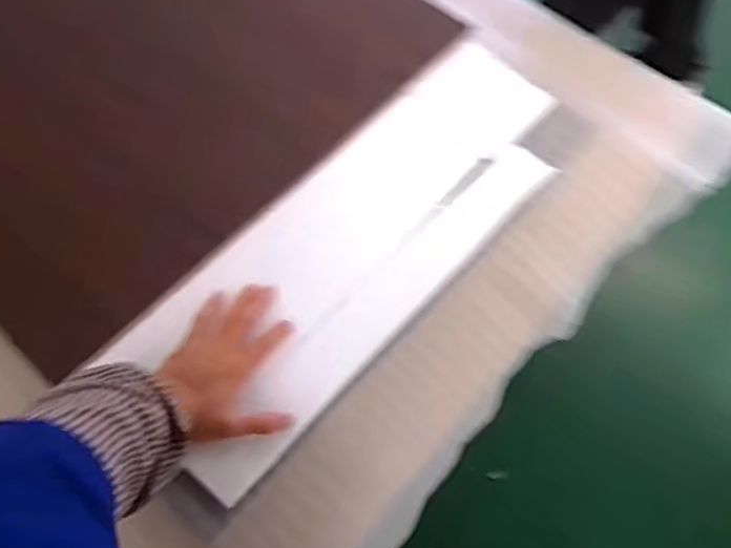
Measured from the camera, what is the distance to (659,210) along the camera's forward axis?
81.3 cm

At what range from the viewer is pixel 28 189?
4.271ft

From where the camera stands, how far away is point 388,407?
0.67 meters

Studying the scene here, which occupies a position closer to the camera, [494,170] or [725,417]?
[494,170]

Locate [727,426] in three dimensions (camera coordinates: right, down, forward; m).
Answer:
(1.123, 0.475, 2.187)

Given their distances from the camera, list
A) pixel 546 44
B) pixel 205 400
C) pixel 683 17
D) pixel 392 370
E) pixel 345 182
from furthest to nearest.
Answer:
pixel 683 17
pixel 546 44
pixel 345 182
pixel 392 370
pixel 205 400

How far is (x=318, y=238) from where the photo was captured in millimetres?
721

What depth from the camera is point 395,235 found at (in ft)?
2.43

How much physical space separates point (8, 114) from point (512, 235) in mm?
912

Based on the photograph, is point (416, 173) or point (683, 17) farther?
point (683, 17)

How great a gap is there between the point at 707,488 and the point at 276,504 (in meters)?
1.98

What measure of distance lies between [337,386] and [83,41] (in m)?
0.98

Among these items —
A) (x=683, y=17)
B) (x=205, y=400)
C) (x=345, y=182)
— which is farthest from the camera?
(x=683, y=17)

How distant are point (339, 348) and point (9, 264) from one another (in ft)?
3.10

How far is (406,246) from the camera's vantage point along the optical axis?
73.6 cm

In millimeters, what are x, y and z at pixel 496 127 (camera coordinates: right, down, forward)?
(151, -170, 808)

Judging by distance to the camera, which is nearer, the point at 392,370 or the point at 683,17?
the point at 392,370

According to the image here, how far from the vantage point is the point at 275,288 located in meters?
0.70

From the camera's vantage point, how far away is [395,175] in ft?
2.54

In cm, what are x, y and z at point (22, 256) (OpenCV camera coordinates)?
(-68.4, -3.5, 136.4)

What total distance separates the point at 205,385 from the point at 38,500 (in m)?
0.28

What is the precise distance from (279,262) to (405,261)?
0.13 m

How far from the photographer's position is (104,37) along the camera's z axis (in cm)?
134.3
